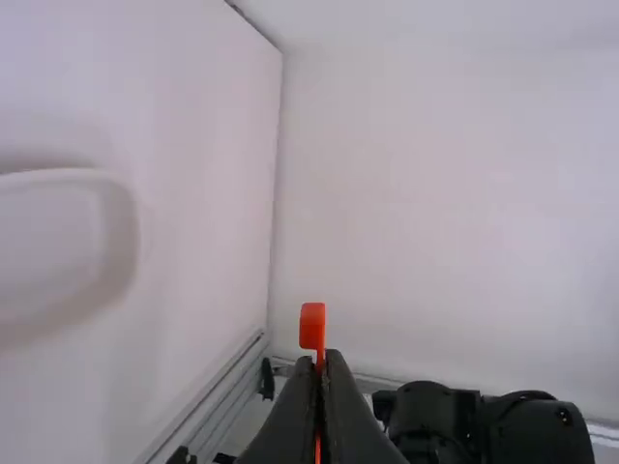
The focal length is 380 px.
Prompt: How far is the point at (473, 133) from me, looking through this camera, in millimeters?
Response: 842 millimeters.

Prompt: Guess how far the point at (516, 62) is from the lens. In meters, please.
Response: 0.801 meters.

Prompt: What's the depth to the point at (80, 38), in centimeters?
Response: 35.4 centimeters.

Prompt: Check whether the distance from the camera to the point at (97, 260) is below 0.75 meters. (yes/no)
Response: Yes.

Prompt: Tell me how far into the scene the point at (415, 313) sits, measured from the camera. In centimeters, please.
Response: 93.4 centimeters.

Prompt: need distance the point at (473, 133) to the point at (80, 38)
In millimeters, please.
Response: 754 millimeters.

